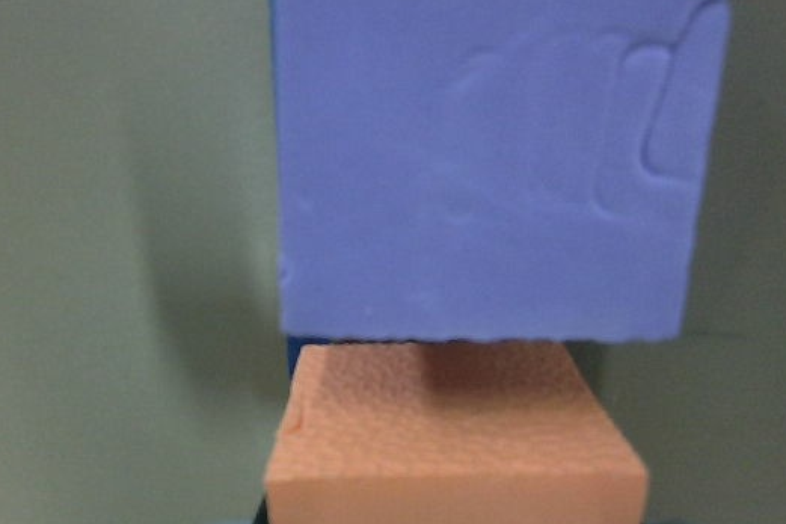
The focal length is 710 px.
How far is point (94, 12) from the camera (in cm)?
14.7
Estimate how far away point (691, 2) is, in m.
0.088
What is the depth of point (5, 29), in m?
0.148
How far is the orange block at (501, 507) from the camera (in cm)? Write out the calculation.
Actual size: about 5.6 cm
Endpoints: (269, 507), (641, 507)
Size in pixels = 641 - 269 = 372 px
Distance from the camera = focal length * actual size / size in pixels = 710 * 5.6 / 372 = 10.7 cm
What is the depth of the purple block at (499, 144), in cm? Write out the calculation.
Actual size: about 5.7 cm
Endpoints: (279, 144), (708, 144)
Size in pixels = 708 - 279 = 429 px
Distance from the camera = focal length * actual size / size in pixels = 710 * 5.7 / 429 = 9.4 cm
